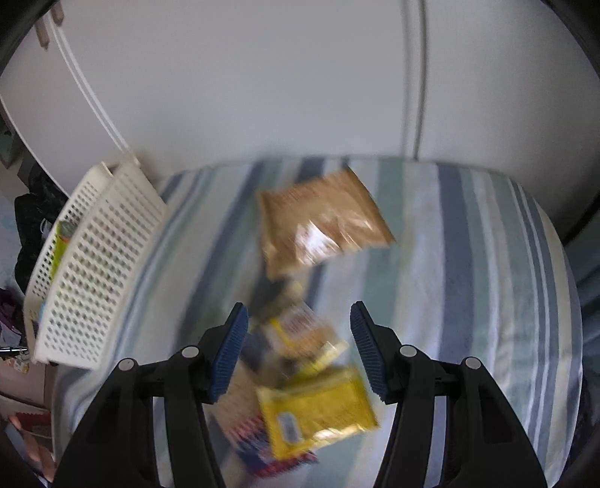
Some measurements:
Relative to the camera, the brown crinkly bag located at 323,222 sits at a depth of 0.179 m.
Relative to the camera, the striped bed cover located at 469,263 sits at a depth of 0.171 m.
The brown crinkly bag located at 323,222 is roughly 0.065 m across.
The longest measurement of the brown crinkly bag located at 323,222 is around 0.103 m.
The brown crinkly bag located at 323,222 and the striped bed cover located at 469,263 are 0.143 m apart.
